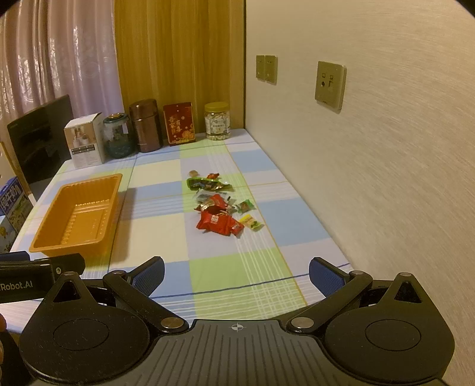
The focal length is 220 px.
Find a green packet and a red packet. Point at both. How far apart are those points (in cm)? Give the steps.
Green packet: pixel (195, 183), depth ≈ 57.5 cm
Red packet: pixel (178, 114), depth ≈ 75.5 cm
Gap across the image ≈ 29.8 cm
Depth gap = 75.5 - 57.5 = 18.0 cm
Straight-line distance = sqrt(gap across the image^2 + depth gap^2) = sqrt(29.8^2 + 18.0^2) = 34.8 cm
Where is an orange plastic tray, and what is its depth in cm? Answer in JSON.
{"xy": [76, 224], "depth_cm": 48.4}
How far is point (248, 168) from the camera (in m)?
0.677
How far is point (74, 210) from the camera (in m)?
0.528
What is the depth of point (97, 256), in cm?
40.8
